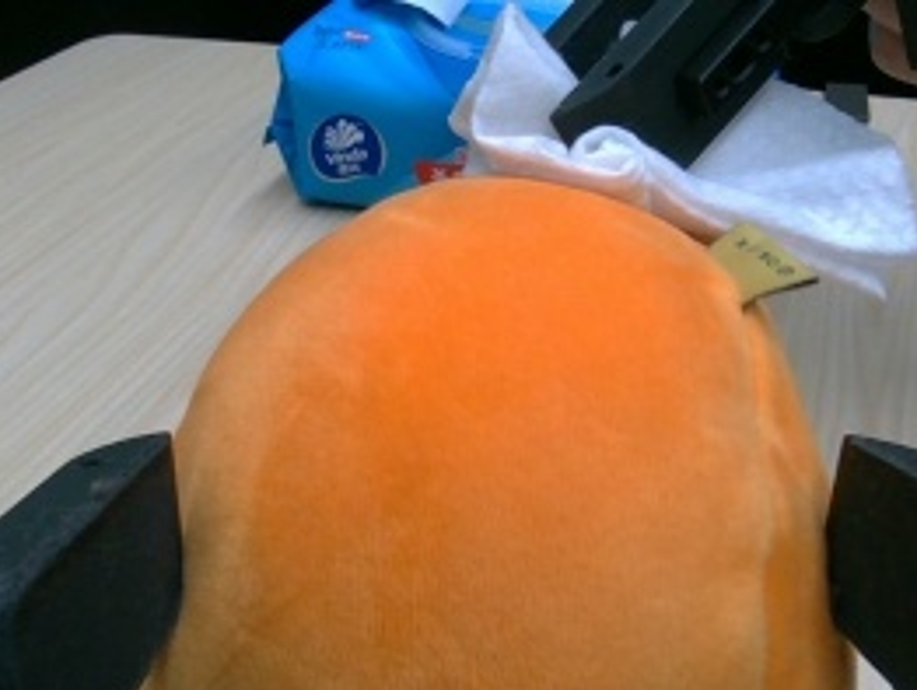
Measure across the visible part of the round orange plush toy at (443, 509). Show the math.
Physical span ≈ 7.4 cm
Opposite edges: (183, 509), (824, 509)
Span in pixels = 824 - 183 = 641 px
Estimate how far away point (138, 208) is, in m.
0.362
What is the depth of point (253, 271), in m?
0.315
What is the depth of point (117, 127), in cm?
43.3
